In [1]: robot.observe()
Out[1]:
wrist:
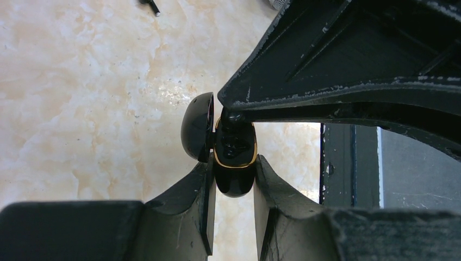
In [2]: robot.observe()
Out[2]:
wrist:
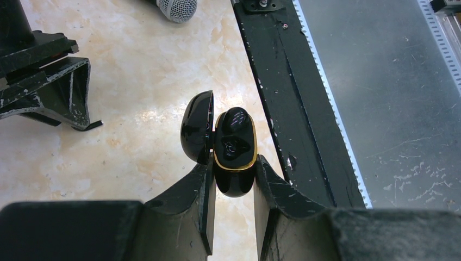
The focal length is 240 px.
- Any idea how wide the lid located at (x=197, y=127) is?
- Approx. 0.016 meters.
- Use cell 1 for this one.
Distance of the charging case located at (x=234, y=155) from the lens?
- Approx. 0.117 meters.
